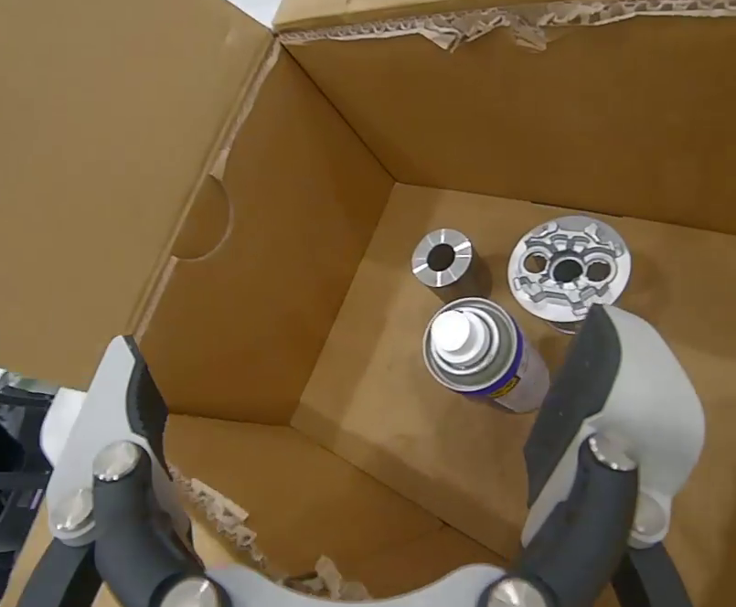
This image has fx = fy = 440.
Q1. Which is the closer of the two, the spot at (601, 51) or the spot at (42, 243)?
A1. spot at (601, 51)

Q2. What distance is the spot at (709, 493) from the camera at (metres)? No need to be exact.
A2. 0.21

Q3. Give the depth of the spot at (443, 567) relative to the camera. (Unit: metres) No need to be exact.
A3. 0.22

